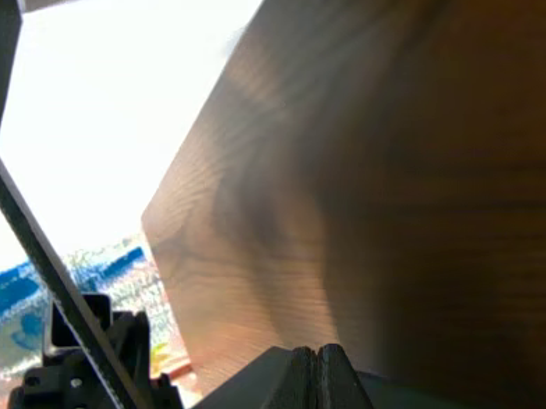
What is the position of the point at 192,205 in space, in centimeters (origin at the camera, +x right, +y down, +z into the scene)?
(-9.1, 0.1, 53.6)

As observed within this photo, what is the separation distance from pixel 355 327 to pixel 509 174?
15.5 cm

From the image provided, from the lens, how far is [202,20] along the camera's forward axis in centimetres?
27.4

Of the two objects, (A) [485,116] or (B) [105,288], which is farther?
(B) [105,288]

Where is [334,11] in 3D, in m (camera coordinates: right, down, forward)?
(0.029, -0.088, 0.206)

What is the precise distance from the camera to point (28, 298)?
105.7cm

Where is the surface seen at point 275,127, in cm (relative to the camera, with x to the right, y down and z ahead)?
(0.2, -4.9, 29.2)

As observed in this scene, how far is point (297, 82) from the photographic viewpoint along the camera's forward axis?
0.25 meters

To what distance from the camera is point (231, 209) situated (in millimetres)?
416

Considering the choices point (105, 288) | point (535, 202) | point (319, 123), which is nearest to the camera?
point (535, 202)

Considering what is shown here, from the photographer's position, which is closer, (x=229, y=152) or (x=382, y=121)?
(x=382, y=121)

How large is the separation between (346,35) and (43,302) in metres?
1.07

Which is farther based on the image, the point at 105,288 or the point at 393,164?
the point at 105,288

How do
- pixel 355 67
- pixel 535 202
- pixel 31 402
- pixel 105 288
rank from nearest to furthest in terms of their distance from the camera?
pixel 535 202 → pixel 355 67 → pixel 31 402 → pixel 105 288

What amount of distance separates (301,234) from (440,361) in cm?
12.5

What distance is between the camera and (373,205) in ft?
0.72

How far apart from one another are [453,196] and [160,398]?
9.89 inches

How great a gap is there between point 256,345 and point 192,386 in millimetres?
759

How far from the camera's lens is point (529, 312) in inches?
6.05

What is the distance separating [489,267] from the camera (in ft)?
0.54

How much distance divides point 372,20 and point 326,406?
0.16m

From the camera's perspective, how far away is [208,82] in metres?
0.37

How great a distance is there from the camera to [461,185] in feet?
0.55
